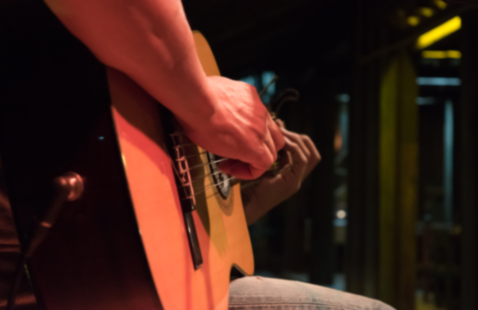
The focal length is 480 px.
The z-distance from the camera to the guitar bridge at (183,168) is 489 mm.
